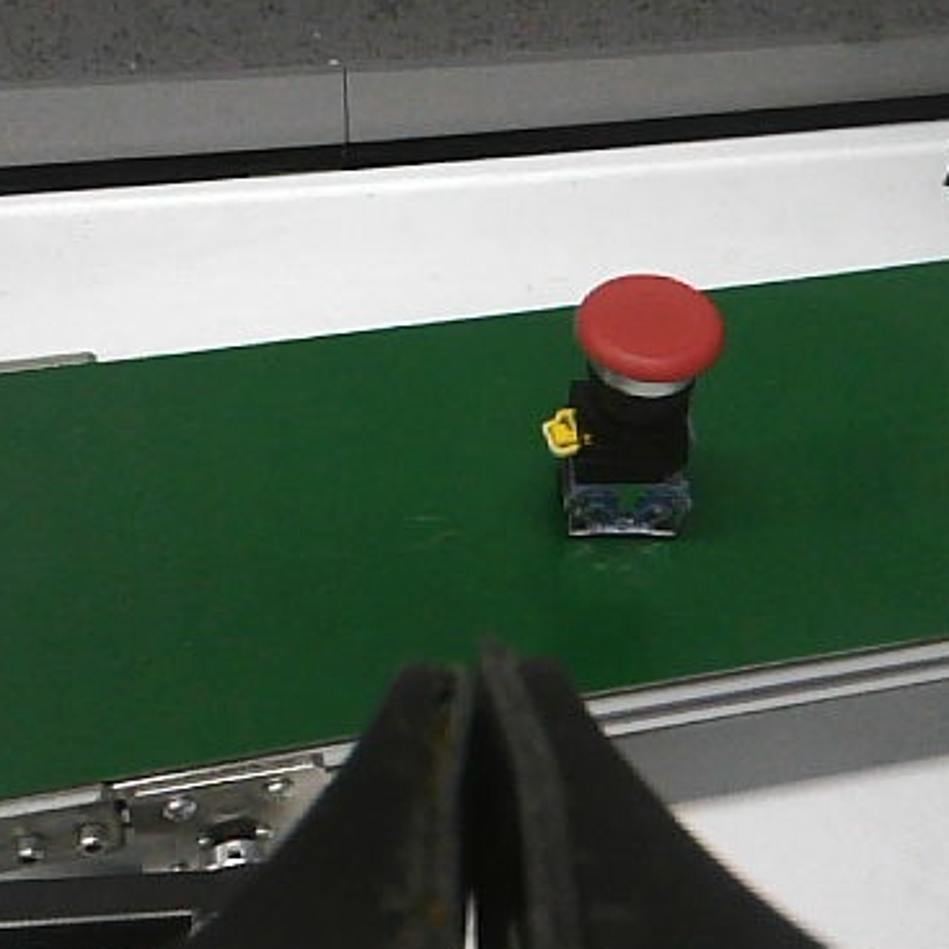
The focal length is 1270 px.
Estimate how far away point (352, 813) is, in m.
0.086
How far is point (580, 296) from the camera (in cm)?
54.7
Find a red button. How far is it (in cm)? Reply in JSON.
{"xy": [647, 329], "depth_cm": 31.2}
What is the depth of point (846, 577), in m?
0.365
